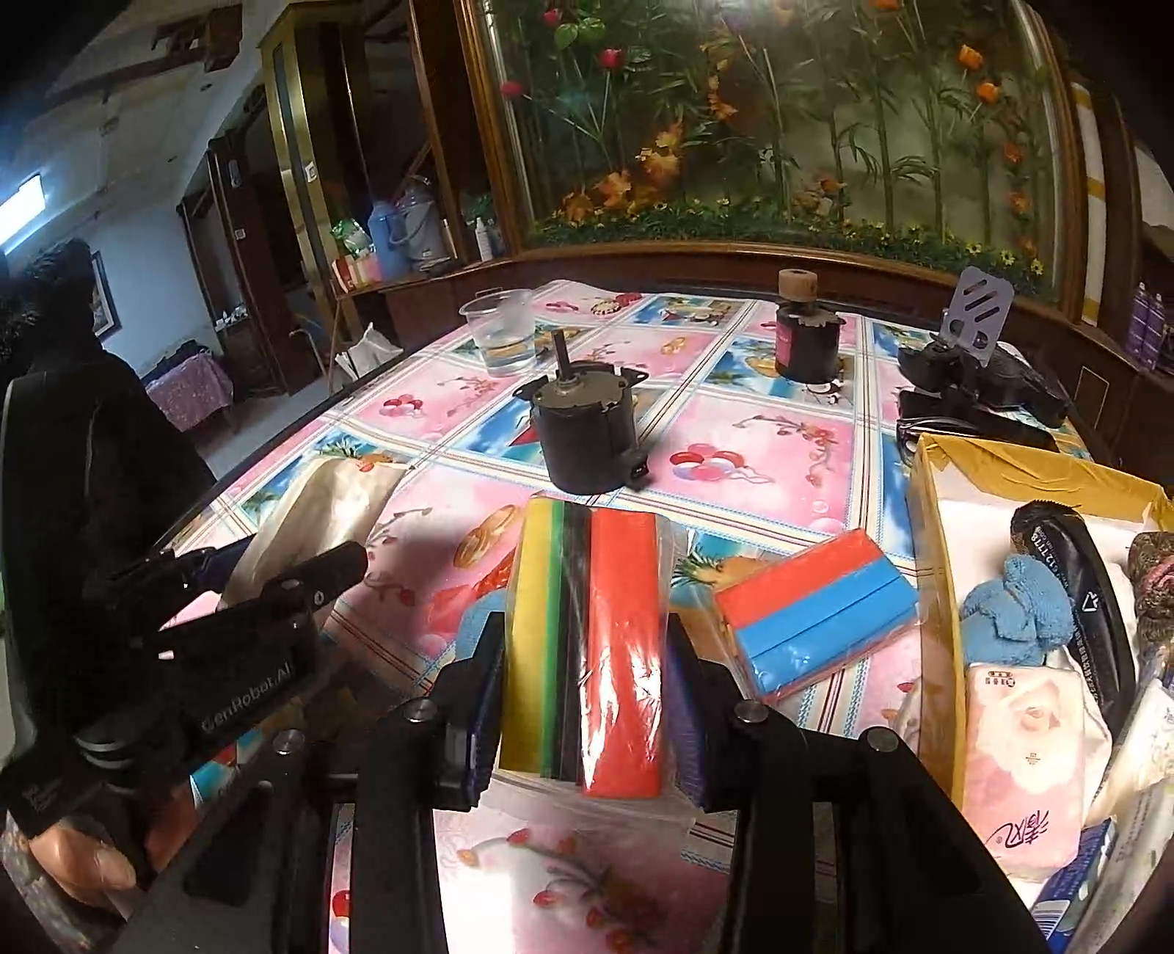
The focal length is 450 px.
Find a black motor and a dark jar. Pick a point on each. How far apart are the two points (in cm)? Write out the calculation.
Black motor: pixel (587, 434), depth ≈ 23.9 cm
Dark jar: pixel (807, 338), depth ≈ 31.3 cm
Difference across the image ≈ 20.5 cm
Depth difference = 31.3 − 23.9 = 7.4 cm
Straight-line distance = √(difference across the image² + depth difference²) = √(20.5² + 7.4²) = 21.8 cm
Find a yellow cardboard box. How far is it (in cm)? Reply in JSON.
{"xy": [932, 587], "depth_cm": 14.5}
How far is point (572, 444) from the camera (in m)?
0.245
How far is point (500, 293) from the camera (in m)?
0.428
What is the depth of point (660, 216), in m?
1.143
